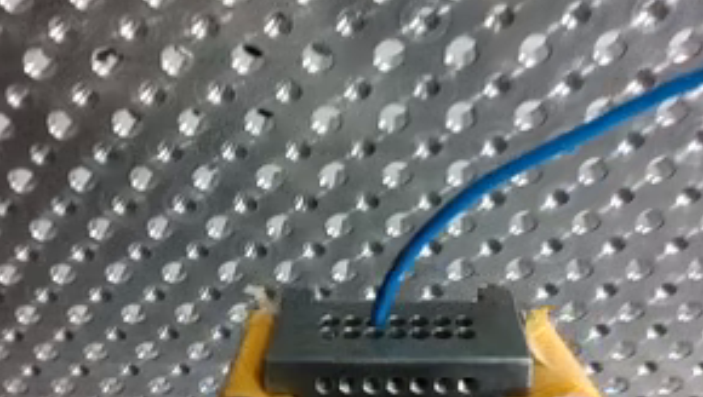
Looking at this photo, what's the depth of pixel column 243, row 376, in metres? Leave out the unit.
0.115
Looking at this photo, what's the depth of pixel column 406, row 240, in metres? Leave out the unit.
0.242
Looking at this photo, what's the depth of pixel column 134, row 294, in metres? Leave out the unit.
0.267
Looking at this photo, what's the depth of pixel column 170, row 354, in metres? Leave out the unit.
0.285
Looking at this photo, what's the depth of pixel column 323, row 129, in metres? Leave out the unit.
0.221
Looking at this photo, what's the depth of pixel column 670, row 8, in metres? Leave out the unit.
0.191
